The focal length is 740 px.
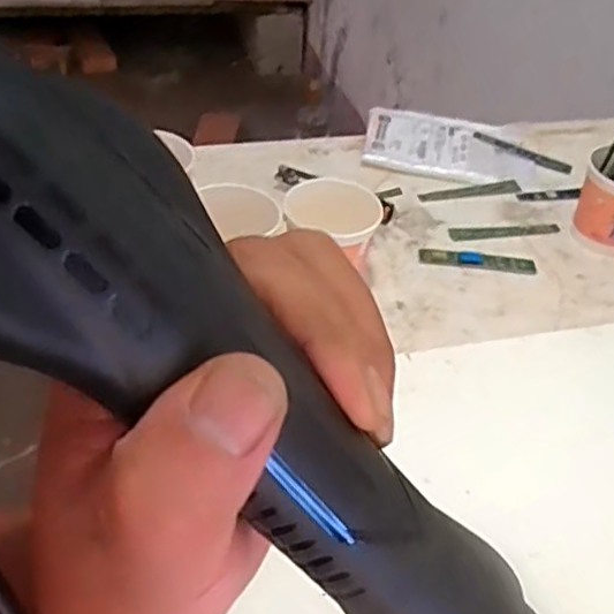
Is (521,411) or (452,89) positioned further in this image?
(452,89)

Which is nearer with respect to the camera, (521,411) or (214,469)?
(214,469)

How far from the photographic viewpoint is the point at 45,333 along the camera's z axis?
0.423 ft

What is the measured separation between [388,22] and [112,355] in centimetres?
161.4

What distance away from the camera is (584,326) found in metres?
0.541

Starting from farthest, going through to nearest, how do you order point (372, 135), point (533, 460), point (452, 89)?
point (452, 89)
point (372, 135)
point (533, 460)

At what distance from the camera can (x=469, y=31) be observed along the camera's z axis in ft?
4.292

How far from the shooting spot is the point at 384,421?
16.3 cm

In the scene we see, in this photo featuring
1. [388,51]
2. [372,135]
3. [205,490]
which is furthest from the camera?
[388,51]

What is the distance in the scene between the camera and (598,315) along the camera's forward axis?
21.96 inches

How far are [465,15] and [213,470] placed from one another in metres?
1.352

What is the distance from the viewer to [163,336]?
0.132 meters

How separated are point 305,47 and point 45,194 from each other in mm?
2060

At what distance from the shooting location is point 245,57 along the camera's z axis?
2.178m

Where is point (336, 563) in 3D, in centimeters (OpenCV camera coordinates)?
(0.7, 5.6, 16.1)

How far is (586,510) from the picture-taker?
41.7 centimetres

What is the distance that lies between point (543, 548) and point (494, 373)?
127 millimetres

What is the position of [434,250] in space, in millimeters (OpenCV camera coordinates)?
(104, -46, 600)

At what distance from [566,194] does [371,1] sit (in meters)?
1.138

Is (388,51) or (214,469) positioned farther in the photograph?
(388,51)

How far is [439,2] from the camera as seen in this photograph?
1.430 m

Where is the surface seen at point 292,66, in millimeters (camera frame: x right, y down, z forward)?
(-42, -687, 2127)

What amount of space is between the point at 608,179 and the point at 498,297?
0.132 meters
